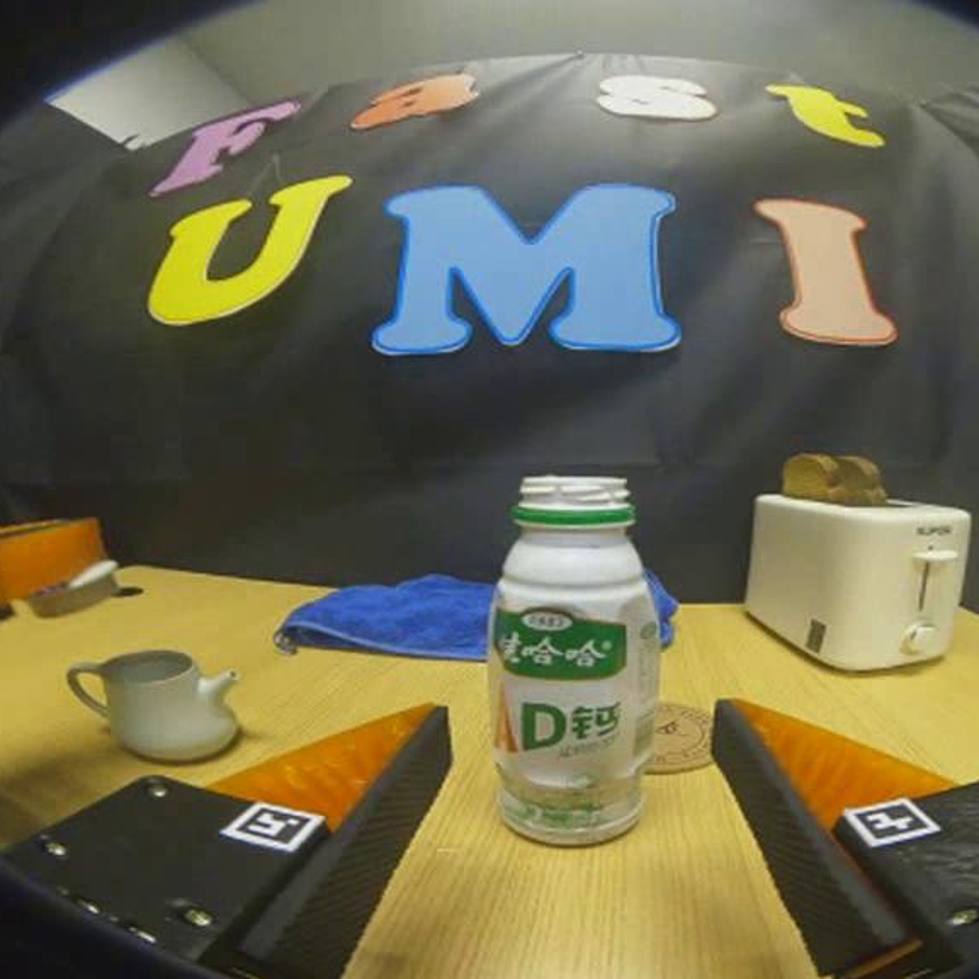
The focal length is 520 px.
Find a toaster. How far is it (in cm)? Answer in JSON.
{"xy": [859, 568], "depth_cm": 33.7}
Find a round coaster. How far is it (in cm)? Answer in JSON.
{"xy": [685, 726], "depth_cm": 29.9}
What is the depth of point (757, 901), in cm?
13.6
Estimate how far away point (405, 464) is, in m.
0.571
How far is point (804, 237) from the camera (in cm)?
47.6
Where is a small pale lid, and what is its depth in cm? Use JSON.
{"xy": [565, 500], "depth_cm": 17.0}
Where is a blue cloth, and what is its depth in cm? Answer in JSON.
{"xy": [429, 616], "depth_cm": 45.2}
